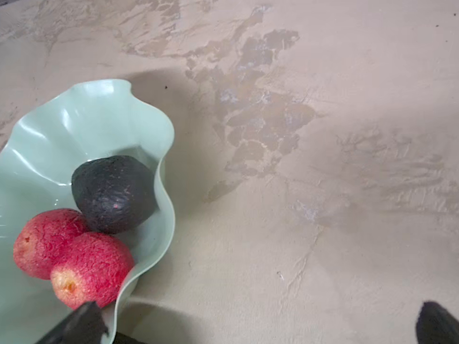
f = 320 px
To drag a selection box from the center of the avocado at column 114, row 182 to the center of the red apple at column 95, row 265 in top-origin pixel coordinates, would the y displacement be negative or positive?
positive
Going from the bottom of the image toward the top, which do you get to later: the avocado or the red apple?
the avocado
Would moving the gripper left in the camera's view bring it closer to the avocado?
yes
